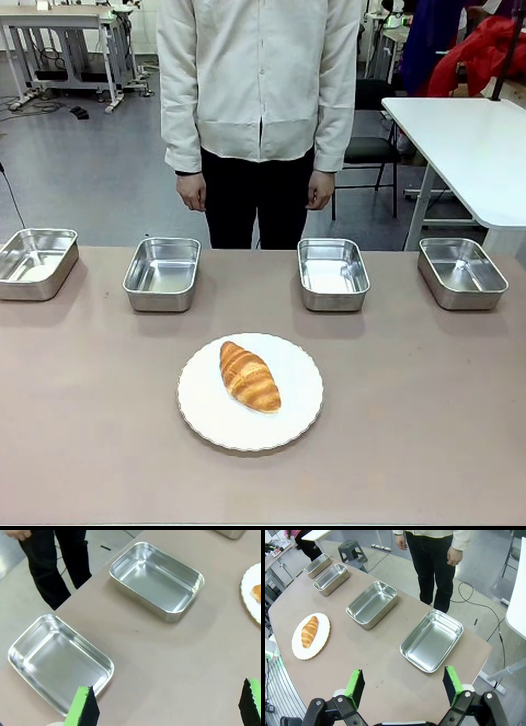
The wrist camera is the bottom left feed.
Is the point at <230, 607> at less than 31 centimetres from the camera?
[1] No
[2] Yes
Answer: [1] No
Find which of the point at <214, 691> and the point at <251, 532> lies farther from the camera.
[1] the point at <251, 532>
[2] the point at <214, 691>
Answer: [1] the point at <251, 532>
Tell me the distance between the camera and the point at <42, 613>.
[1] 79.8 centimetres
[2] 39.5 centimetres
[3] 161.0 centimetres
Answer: [3] 161.0 centimetres
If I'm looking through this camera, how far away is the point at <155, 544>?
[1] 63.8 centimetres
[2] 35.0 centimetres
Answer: [1] 63.8 centimetres
